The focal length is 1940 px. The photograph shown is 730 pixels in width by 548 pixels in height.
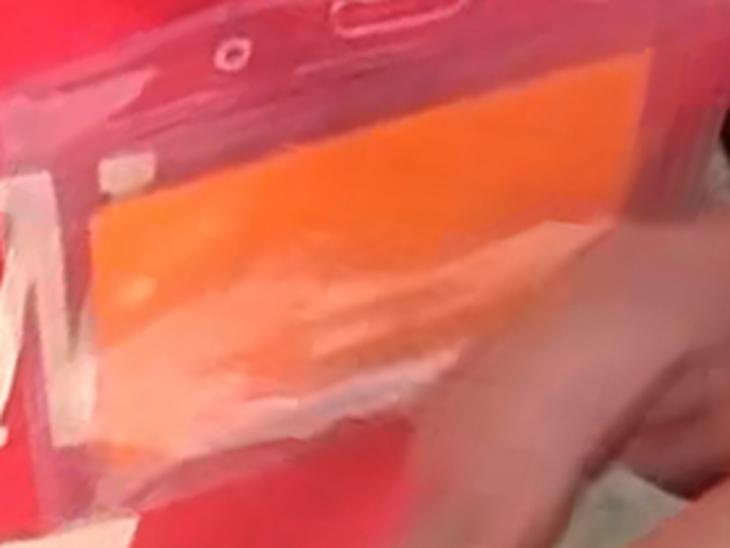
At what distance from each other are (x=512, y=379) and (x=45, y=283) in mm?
58

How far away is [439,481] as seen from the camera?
0.737 feet

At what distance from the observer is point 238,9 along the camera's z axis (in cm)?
21.9

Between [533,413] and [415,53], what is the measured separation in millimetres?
45

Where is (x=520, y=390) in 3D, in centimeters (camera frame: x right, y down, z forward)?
(1.8, 1.4, 22.7)

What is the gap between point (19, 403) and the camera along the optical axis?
25.0 cm

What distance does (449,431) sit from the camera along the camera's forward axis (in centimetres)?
22.8

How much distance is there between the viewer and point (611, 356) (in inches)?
9.00

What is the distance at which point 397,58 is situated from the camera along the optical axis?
0.760 ft

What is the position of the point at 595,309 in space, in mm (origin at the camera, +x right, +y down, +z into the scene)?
(27, 4, 230)

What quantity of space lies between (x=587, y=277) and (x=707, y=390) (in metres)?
0.020

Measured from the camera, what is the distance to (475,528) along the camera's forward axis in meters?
0.218

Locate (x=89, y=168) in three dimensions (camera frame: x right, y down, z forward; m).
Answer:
(-0.032, -0.012, 0.227)

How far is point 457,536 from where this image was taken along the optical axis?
0.714ft

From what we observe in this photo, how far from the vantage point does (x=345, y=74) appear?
0.231 m
